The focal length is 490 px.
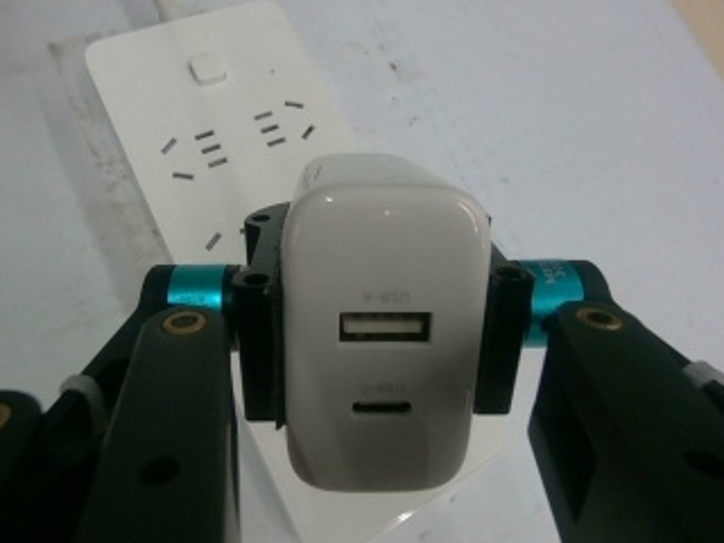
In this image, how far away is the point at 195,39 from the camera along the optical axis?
0.649ft

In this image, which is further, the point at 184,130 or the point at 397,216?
the point at 184,130

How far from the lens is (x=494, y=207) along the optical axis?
0.828ft

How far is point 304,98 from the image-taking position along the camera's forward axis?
205mm

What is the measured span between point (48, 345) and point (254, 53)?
14.4 centimetres

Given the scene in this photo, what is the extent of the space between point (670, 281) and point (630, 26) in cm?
16.4

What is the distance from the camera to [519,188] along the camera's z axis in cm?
26.0

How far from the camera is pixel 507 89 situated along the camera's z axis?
0.276 meters

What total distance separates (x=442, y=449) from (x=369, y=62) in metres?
0.217

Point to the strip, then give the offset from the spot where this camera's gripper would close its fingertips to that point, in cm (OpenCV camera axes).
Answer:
(218,136), offset (-5.6, -5.9, 7.7)

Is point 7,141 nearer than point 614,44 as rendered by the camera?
Yes

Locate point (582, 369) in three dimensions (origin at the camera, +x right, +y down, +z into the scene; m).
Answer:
(0.029, 0.013, 0.068)

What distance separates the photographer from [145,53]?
0.625ft

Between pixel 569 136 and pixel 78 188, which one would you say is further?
pixel 569 136

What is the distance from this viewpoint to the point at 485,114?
267mm

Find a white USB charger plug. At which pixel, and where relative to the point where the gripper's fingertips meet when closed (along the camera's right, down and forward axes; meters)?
[378, 329], offset (0.003, 0.003, -0.029)

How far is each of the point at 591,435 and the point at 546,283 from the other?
0.034 m

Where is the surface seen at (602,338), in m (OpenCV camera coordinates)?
(0.035, 0.010, 0.074)

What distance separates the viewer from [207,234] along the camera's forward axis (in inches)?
7.03
